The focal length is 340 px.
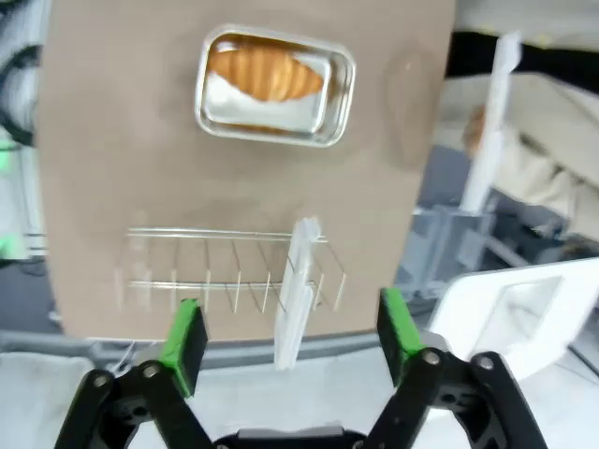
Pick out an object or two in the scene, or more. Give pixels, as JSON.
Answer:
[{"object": "wire rack", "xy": [226, 267]}]

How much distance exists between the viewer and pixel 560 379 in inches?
68.54

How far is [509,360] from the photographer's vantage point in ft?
3.295

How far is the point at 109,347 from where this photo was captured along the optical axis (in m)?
1.498

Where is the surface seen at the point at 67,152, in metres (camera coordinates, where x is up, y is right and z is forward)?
(0.104, -0.307, 0.373)

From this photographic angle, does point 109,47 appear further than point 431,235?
No

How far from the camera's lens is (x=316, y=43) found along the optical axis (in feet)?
1.212

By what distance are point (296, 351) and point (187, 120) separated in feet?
1.049

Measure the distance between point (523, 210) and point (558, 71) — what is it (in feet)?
6.329

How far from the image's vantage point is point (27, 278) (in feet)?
3.988

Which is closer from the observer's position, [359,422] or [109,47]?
[109,47]

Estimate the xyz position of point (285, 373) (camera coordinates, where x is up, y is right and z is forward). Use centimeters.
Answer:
(-76.9, -7.2, 173.3)

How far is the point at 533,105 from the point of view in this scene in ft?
1.273

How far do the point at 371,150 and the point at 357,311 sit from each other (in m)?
0.308

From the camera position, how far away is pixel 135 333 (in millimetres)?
515

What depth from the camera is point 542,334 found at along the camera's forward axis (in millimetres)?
1030

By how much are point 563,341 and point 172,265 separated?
165.8cm
